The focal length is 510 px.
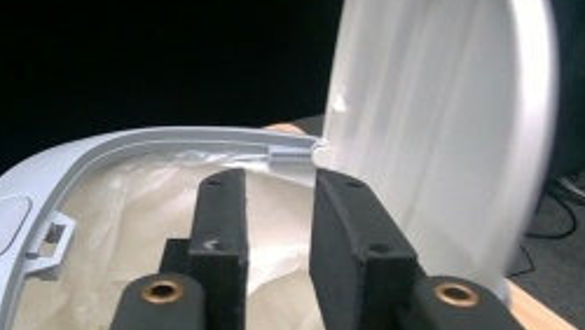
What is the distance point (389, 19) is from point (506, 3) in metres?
0.09

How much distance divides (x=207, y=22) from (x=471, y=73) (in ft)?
4.13

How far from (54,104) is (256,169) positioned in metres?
1.06

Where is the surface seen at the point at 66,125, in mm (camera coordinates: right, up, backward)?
(-568, 100, -1218)

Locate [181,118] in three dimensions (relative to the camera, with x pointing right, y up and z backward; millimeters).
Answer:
(-319, 133, -1422)

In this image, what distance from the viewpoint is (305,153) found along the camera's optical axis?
0.901 feet

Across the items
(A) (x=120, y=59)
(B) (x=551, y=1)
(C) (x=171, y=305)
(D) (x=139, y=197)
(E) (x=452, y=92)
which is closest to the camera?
(C) (x=171, y=305)

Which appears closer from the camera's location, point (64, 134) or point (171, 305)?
point (171, 305)

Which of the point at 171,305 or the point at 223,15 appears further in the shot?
the point at 223,15

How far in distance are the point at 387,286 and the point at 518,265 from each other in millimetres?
1685

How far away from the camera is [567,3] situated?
1401mm

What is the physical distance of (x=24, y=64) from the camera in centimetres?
108.0

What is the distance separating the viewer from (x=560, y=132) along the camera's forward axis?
1660 mm

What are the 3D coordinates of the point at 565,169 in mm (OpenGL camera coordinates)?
(943, -18, -1909)

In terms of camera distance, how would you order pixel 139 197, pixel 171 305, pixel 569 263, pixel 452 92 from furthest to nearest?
1. pixel 569 263
2. pixel 139 197
3. pixel 452 92
4. pixel 171 305

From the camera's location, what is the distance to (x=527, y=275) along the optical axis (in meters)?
1.58

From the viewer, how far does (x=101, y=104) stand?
1247 millimetres

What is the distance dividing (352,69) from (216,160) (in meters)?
0.09

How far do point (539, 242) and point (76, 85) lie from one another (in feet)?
4.80

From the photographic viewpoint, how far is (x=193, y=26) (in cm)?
130.0

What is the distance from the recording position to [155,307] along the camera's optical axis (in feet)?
0.21

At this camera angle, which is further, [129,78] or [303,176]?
[129,78]

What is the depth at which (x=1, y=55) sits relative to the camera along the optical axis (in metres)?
1.04
